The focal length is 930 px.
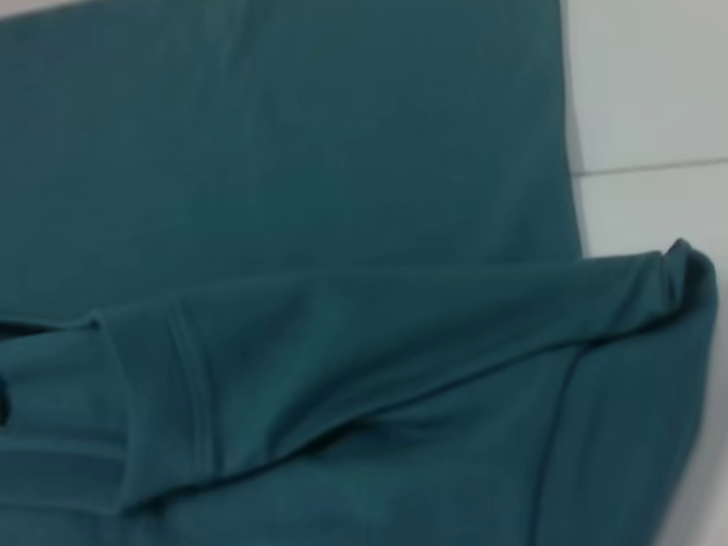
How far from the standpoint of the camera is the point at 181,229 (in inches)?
16.27

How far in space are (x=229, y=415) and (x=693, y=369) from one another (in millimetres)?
148

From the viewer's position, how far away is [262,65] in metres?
0.48

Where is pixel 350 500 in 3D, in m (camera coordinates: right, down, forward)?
(-0.004, 0.072, 0.296)

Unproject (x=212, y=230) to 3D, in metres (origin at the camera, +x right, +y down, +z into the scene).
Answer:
(-0.066, -0.018, 0.408)

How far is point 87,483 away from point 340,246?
0.431ft

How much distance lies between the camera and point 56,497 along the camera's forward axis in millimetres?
325

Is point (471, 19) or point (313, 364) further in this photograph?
point (471, 19)

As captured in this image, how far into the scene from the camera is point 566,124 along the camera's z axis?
0.39 m

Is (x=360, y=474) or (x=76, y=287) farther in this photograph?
(x=76, y=287)

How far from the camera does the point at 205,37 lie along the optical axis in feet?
1.67

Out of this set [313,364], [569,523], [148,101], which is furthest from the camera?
[148,101]

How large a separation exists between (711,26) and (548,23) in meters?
0.07

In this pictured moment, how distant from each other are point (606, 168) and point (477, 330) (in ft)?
0.35

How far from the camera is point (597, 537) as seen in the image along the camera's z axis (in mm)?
261

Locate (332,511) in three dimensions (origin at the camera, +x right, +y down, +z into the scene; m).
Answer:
(-0.010, 0.076, 0.297)

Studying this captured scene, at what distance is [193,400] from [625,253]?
0.529 feet

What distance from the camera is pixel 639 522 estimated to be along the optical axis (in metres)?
0.26

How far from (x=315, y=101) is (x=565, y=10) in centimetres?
12.5

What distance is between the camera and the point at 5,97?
0.53 metres

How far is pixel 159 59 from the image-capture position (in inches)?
20.00

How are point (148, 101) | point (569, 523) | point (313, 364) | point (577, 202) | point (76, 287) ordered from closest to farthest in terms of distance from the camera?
point (569, 523), point (313, 364), point (577, 202), point (76, 287), point (148, 101)
